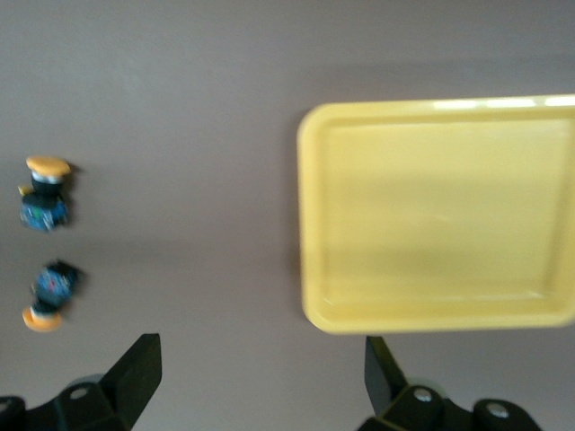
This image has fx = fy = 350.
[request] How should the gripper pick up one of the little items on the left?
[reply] Close gently around its dark and blue middle, then lift straight up.
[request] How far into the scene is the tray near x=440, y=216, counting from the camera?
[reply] The tray near x=440, y=216 sits about 0.408 m away.
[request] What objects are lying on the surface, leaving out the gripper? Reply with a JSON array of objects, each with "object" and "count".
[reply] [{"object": "yellow tray", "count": 1}, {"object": "small dark and blue item with an orange-yellow end", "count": 2}]
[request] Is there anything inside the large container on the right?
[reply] No, it's empty.
